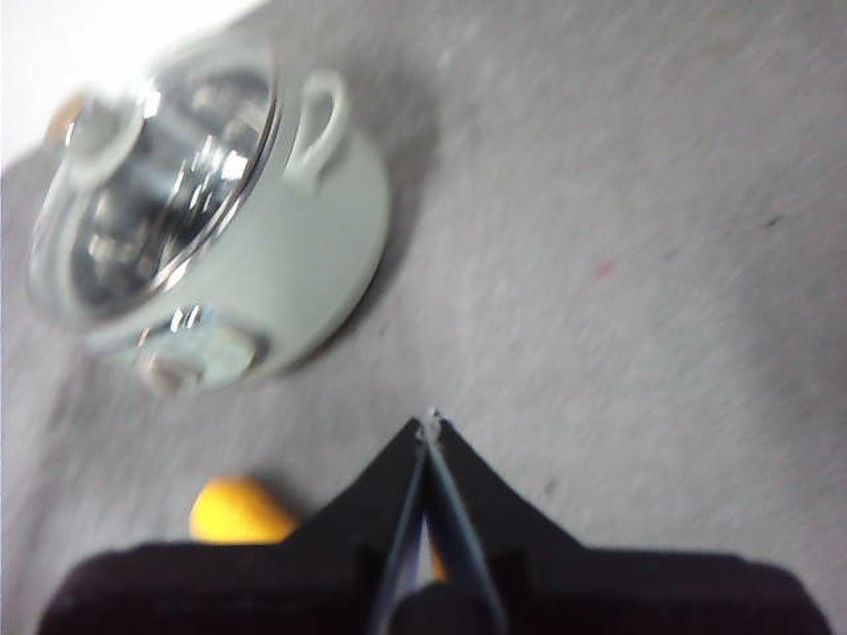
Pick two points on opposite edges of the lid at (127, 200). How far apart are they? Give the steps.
True size: about 20.4 cm
Opposite edges: (75, 323), (195, 46)
Size in pixels = sqrt((195 - 75)^2 + (323 - 46)^2) = 302 px
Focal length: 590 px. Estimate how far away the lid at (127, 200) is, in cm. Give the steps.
Depth = focal length * true size / size in pixels = 590 * 20.4 / 302 = 39.9 cm
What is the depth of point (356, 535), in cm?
8.1
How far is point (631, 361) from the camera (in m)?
0.326
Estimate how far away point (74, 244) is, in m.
0.425
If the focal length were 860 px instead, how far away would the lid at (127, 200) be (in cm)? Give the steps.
Depth = focal length * true size / size in pixels = 860 * 20.4 / 302 = 58.1 cm
